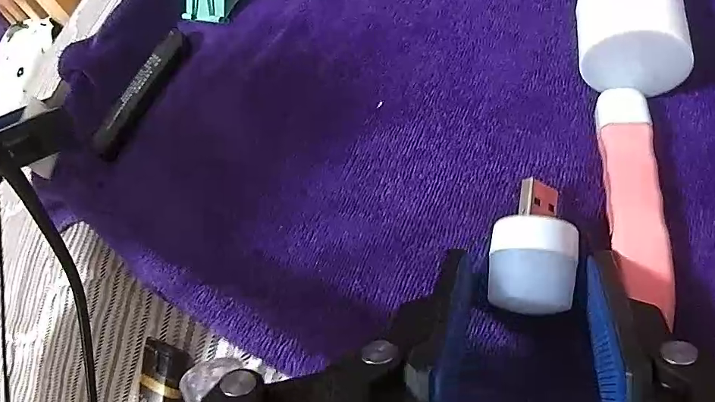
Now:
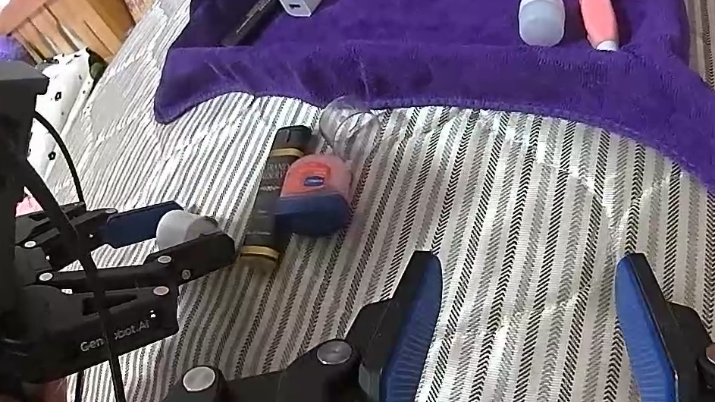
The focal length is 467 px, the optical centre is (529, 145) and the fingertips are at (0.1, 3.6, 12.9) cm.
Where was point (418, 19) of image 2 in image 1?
[334, 179]
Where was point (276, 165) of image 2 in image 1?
out of view
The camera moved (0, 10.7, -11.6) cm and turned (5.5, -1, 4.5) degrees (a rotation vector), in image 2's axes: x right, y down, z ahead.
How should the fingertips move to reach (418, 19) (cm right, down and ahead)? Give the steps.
Same point in image 1: (334, 179)
Lens distortion: small
Corrected for the turn = (334, 179) rotated by (-5.5, 1, -4.5) degrees = (346, 239)
Disparity in y = 239 - 19 = 220 px
Pixels from centre = 239 - 145 = 94 px
Depth = (focal length * move down - pixels from centre * move ahead) / disparity = (467 * 10.7 - 94 * (-11.6)) / 220 = (4996.9 - (-1090.4)) / 220 = 6087.3 / 220 = 27.7 cm
Right of the camera: about -6.9 cm
Down from the camera: about -7.8 cm
Offset = (right, down, depth) - fingertips = (-6.9, -7.8, 27.7) - (0.1, 3.6, 12.9) = (-7.0, -11.4, 14.8) cm
Would the fingertips close on that exact spot? no
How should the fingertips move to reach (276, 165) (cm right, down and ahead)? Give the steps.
Same point in image 1: out of view, so can't triangulate
Depth: about 21.8 cm
Right of the camera: about -13.2 cm
Down from the camera: about 1.1 cm
Offset = (right, down, depth) - fingertips = (-13.2, 1.1, 21.8) - (0.1, 3.6, 12.9) = (-13.3, -2.5, 8.9) cm
Would the fingertips close on that exact spot? no
